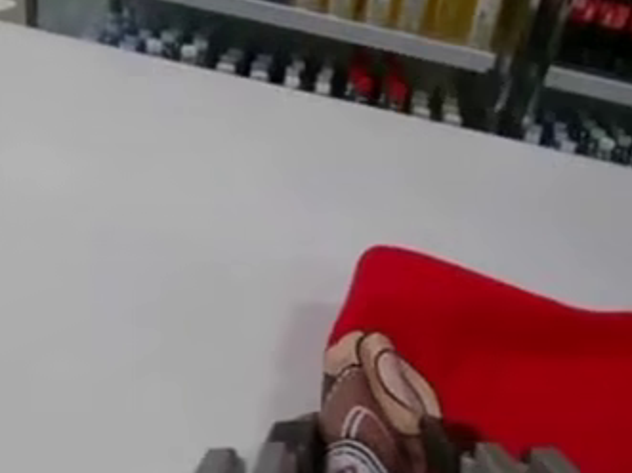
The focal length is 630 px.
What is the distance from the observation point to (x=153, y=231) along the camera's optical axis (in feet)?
1.130

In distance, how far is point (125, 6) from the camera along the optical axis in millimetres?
1470

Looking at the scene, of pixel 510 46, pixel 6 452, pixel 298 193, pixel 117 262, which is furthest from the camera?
pixel 510 46

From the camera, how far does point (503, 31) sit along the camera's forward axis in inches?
48.82

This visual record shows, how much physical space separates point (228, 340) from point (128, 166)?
16.6 cm

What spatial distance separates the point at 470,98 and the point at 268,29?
1.628 ft

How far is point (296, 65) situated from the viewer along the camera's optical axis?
141.1 cm

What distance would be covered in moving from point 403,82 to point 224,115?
93.7cm

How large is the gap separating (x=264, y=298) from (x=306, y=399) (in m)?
0.068

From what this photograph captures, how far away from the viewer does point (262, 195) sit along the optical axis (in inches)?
15.81

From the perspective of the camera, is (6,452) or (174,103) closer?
(6,452)

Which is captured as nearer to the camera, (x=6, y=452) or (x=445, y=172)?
(x=6, y=452)

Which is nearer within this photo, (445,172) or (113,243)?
(113,243)

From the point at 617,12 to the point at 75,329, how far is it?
128.9cm

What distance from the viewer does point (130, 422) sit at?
0.767ft

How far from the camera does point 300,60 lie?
1450 mm

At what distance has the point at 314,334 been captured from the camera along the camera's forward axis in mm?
297

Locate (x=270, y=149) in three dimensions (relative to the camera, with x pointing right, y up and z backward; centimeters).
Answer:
(-3.2, 6.1, -45.8)

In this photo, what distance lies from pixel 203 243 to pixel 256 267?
0.034 m

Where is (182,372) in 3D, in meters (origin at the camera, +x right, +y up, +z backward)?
(-0.055, -0.057, -0.260)

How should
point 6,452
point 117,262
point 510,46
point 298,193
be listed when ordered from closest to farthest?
1. point 6,452
2. point 117,262
3. point 298,193
4. point 510,46

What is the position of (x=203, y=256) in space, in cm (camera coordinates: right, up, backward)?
(-5.9, -1.1, -33.2)

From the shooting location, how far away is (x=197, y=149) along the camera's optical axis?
1.439 feet
